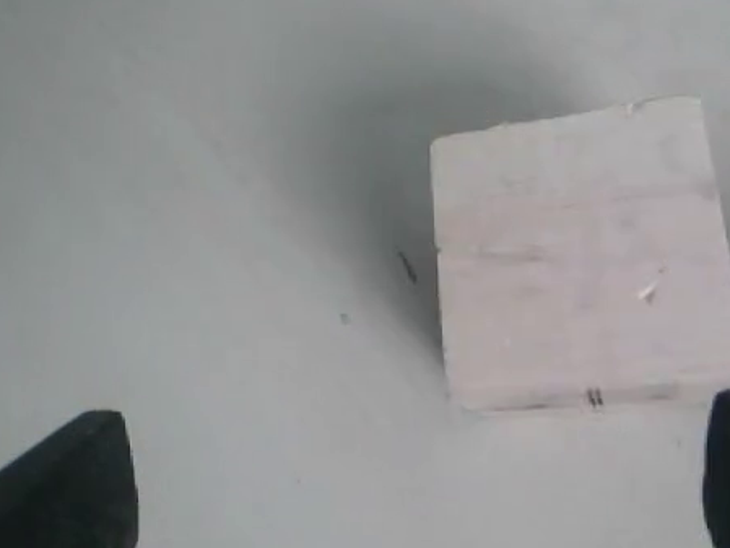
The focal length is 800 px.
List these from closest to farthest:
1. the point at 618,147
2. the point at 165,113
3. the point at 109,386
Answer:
1. the point at 618,147
2. the point at 109,386
3. the point at 165,113

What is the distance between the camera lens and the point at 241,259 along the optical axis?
33.9cm

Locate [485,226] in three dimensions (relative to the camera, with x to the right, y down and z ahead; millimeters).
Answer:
(35, -14, 232)

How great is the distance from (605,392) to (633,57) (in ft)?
0.53

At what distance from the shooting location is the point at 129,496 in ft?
0.40

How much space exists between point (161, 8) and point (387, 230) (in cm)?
16.5

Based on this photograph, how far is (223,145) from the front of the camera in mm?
356

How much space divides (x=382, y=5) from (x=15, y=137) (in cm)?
18.5

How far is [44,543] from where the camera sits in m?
0.10

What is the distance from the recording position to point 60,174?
0.38m

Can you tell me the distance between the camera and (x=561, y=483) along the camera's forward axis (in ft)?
0.92

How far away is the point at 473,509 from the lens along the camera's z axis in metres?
0.29

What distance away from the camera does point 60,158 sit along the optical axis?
37.8 cm

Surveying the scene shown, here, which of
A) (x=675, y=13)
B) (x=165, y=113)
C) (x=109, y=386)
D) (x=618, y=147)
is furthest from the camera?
(x=165, y=113)

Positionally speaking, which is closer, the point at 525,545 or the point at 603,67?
the point at 525,545

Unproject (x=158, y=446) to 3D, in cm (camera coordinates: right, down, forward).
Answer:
(-8.1, 6.8, 32.8)

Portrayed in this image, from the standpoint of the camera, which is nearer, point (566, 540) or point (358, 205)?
point (566, 540)

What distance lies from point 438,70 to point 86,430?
26.0cm

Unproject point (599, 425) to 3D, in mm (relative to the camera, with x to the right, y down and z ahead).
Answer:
(83, 53, 283)

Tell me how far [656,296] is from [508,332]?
4.1cm

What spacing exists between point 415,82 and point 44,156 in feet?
0.58

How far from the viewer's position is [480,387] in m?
0.22

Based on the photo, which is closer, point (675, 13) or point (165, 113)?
point (675, 13)
